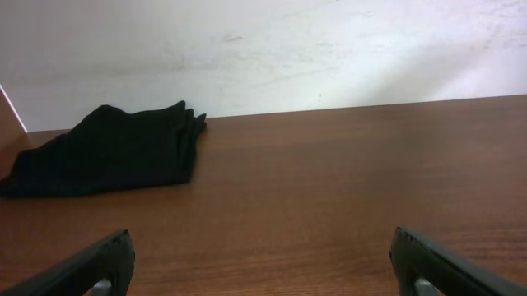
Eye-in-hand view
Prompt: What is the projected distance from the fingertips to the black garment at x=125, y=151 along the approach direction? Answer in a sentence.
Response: Moving straight along its axis, the tool tip reaches the level of the black garment after 13.7 in.

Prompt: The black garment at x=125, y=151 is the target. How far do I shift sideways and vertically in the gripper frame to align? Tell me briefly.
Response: It's 9.7 in left and 5.5 in down.

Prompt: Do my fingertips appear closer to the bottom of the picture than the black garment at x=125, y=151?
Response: Yes.

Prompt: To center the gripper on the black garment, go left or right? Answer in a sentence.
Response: The lateral correction needed for the black garment is to the left.

